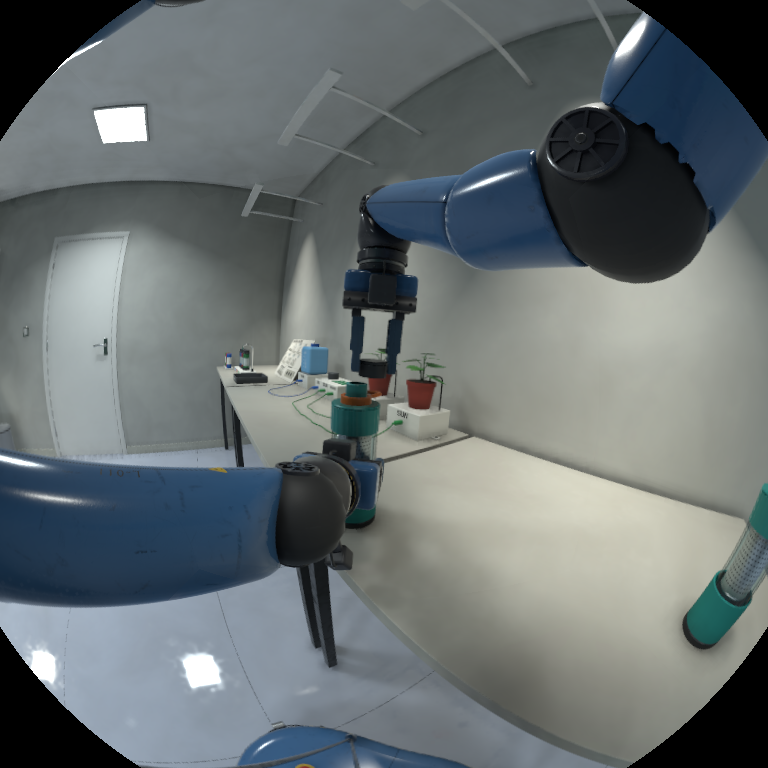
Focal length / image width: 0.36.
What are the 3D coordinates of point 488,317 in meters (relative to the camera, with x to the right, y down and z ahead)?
(0.333, -0.212, 0.811)

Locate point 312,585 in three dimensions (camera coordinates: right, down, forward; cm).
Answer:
(-16.9, 47.5, 50.9)

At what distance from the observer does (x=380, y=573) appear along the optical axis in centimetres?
28.5

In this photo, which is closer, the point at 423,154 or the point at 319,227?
the point at 423,154

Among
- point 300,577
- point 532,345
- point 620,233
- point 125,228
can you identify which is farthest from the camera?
point 125,228

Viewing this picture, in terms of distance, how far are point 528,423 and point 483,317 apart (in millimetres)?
361

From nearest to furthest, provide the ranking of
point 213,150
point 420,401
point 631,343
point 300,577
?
point 631,343
point 300,577
point 420,401
point 213,150

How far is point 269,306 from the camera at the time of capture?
2438mm

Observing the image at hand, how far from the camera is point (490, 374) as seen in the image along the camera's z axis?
32.23 inches

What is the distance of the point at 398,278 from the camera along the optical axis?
0.332m

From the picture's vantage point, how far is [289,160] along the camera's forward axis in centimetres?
163.9

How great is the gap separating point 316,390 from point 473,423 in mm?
787

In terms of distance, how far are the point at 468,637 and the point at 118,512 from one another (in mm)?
307

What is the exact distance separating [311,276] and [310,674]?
7.542 feet

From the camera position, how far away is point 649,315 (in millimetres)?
421

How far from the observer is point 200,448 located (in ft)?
7.194

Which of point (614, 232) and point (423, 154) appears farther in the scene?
point (423, 154)

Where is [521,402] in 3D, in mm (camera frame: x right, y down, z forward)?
(404, 54, 735)

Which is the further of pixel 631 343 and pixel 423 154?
pixel 423 154

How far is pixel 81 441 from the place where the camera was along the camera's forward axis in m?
1.374

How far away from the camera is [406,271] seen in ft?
3.613

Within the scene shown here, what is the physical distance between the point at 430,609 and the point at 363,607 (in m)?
0.974

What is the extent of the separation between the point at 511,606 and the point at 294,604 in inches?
42.03
